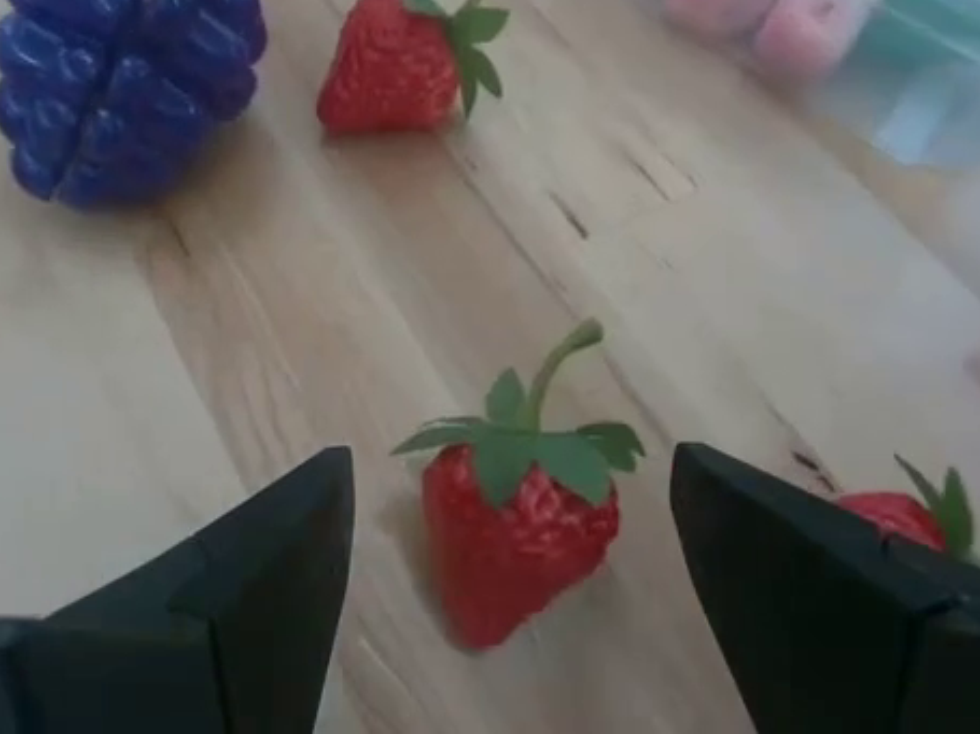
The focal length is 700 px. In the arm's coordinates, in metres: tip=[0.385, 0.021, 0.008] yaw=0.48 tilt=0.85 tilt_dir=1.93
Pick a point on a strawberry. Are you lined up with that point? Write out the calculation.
Strawberry: pixel (513, 506)
Where the gripper would land if lowered vertically: (514, 470)
Error right in the picture ≈ -0.001 m
Error up in the picture ≈ -0.006 m
Picture right, in the arm's axes = (cos(yaw), sin(yaw)) = (cos(0.48), sin(0.48)) = (0.887, 0.462)
Picture up, in the arm's axes = (-sin(yaw), cos(yaw)) = (-0.462, 0.887)
Move = error right · picture right + error up · picture up = -0.001 · (0.887, 0.462) + (-0.006) · (-0.462, 0.887) = (0.002, -0.006) m
New position = tip + move = (0.385, 0.021) + (0.002, -0.006) = (0.387, 0.015) m
Length of the move = √(0.002² + (-0.006)²) = 0.006 m
Lined up (within 0.02 m)? 0.006 < 0.02, so yes
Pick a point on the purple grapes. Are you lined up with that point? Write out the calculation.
Purple grapes: pixel (128, 67)
Where the gripper would land if lowered vertically: (514, 470)
Error right in the picture ≈ -0.071 m
Error up in the picture ≈ 0.073 m
Picture right, in the arm's axes = (cos(yaw), sin(yaw)) = (cos(0.48), sin(0.48)) = (0.887, 0.462)
Picture up, in the arm's axes = (-sin(yaw), cos(yaw)) = (-0.462, 0.887)
Move = error right · picture right + error up · picture up = -0.071 · (0.887, 0.462) + 0.073 · (-0.462, 0.887) = (-0.097, 0.032) m
New position = tip + move = (0.385, 0.021) + (-0.097, 0.032) = (0.288, 0.053) m
Length of the move = √((-0.097)² + 0.032²) = 0.102 m
Lined up (within 0.02 m)? 0.102 ≥ 0.02, so no
